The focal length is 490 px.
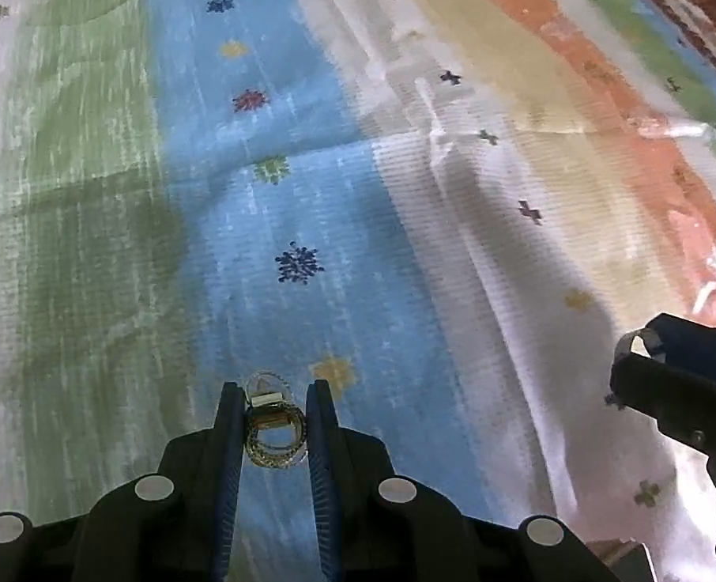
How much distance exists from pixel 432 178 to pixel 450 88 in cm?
8.7

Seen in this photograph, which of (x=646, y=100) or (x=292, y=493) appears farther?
(x=646, y=100)

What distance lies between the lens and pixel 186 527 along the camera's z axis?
0.069 meters

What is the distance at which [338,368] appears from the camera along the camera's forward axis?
0.220 metres

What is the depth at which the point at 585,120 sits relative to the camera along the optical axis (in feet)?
1.092

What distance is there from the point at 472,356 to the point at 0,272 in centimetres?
24.5

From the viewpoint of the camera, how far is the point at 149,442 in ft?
0.610

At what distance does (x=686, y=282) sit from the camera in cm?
29.1

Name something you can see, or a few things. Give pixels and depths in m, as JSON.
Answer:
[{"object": "striped cloth", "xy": [75, 137], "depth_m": 0.245}]

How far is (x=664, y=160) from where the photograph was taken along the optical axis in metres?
0.342

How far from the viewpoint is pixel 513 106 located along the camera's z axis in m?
0.318

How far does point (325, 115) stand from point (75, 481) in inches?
9.49

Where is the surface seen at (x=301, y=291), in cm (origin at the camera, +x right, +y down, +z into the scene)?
(-2.7, 0.0, 23.3)

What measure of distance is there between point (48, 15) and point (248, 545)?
0.400 m

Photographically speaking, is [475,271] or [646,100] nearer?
[475,271]

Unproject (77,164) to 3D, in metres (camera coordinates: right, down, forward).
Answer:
(-0.159, -0.074, 0.238)

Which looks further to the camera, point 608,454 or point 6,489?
point 608,454

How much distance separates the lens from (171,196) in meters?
0.241
